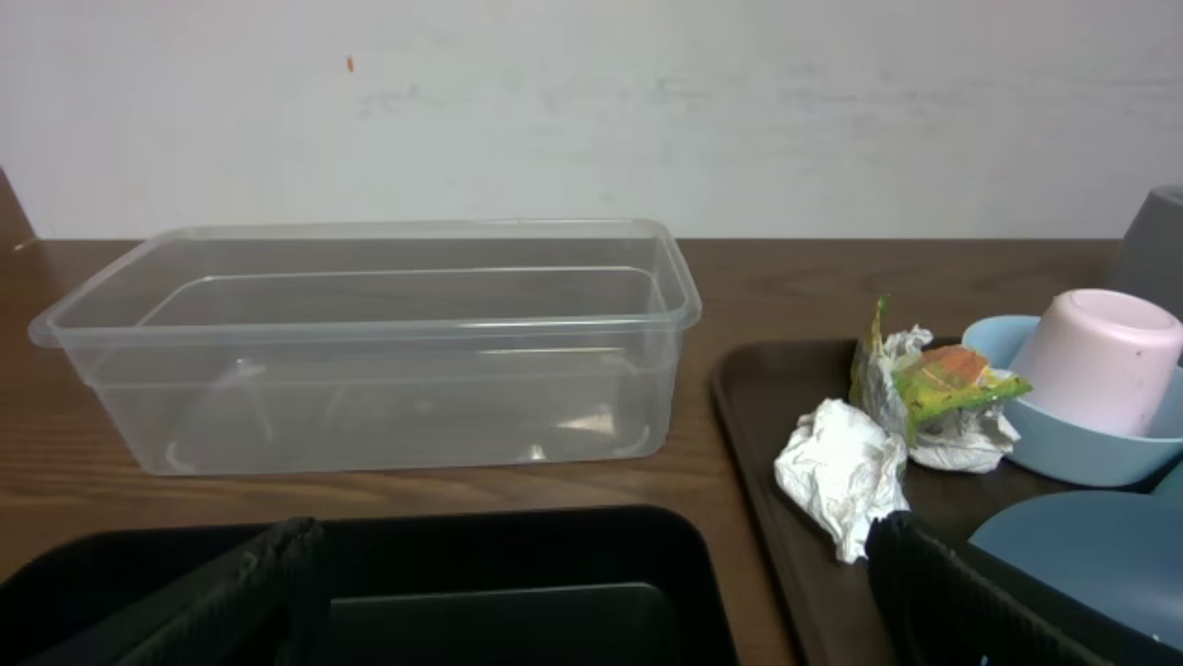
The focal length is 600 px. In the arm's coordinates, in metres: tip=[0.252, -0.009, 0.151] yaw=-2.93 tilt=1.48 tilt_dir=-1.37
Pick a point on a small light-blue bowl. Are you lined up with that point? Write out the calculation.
Small light-blue bowl: at (1074, 454)
Spot straight below the gripper: below the image
Error right in the image ≈ 0.247 m
Error up in the image ≈ 0.162 m
Image right, in the arm's axes = (cos(yaw), sin(yaw)) = (cos(-2.93), sin(-2.93)) = (-0.978, -0.210)
Image up, in the arm's axes = (-sin(yaw), cos(yaw)) = (0.210, -0.978)
Move = error right * image right + error up * image up = 0.247 * (-0.978, -0.210) + 0.162 * (0.210, -0.978) = (-0.208, -0.210) m
New position = tip + move = (0.252, -0.009) + (-0.208, -0.210) = (0.044, -0.219) m
Length of the move = sqrt((-0.208)^2 + (-0.210)^2) = 0.296 m
Lined up (within 0.02 m)? 0.296 >= 0.02, so no
